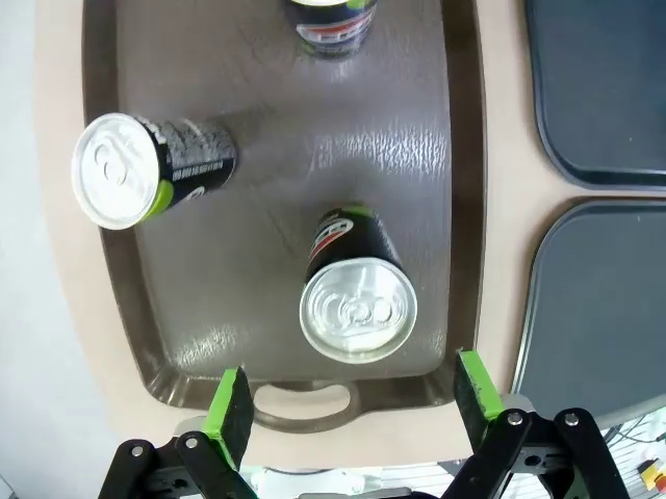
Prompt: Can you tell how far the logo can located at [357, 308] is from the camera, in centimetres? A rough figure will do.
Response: I'd estimate 15 centimetres.

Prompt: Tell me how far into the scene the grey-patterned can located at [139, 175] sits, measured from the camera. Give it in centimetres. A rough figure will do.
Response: Maybe 15 centimetres.

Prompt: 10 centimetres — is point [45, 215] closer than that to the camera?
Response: no

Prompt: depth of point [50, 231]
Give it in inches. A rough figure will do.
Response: 11 inches or so.

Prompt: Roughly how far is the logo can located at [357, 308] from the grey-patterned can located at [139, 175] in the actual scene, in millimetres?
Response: Roughly 110 millimetres.

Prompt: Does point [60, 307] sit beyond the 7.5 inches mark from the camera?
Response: yes

